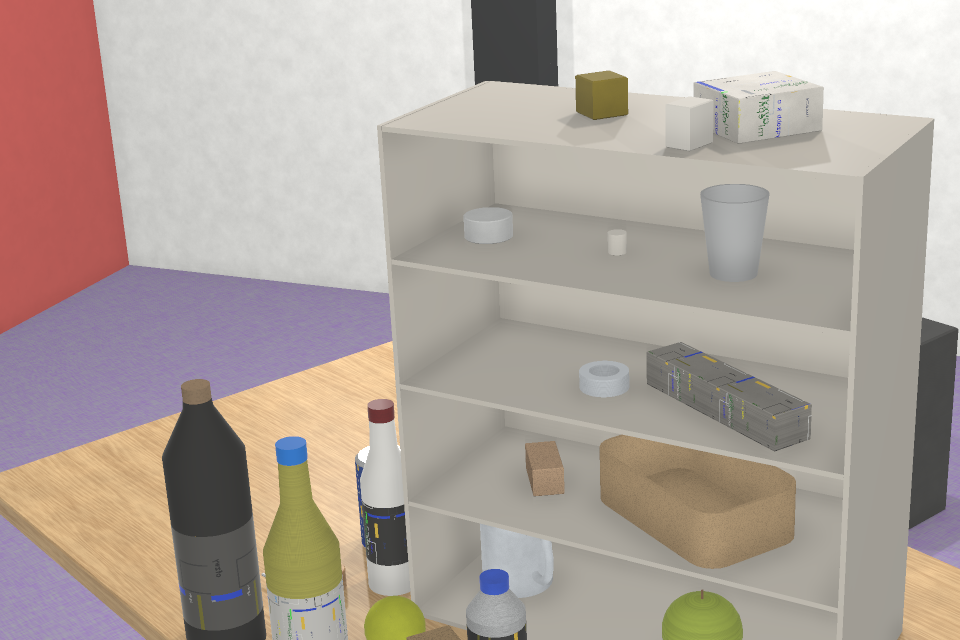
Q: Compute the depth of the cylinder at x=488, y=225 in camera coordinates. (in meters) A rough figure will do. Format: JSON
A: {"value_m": 1.6}
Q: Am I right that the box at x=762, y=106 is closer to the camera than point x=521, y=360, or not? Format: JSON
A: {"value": true}
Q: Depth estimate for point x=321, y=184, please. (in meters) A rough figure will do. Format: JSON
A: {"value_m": 5.1}
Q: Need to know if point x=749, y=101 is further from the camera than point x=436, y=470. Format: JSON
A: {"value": false}
